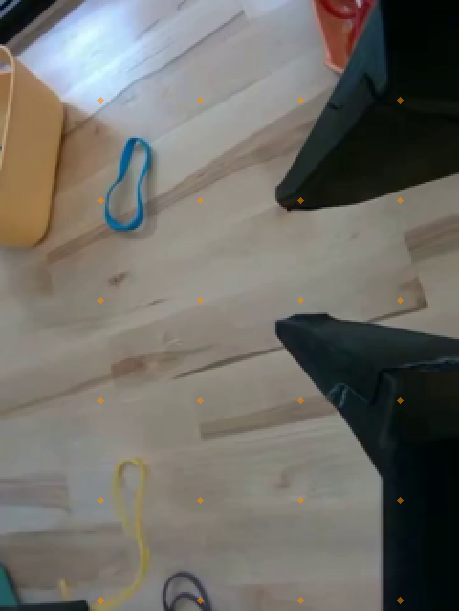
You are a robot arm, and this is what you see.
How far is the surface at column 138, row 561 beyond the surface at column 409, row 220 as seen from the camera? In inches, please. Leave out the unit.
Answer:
2.4
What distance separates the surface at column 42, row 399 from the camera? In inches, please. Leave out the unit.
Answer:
13.4
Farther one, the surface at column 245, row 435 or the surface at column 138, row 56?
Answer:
surface at column 138, row 56
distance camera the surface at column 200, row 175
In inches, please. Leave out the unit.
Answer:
11.3
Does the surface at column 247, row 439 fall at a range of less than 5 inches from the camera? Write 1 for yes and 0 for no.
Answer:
0
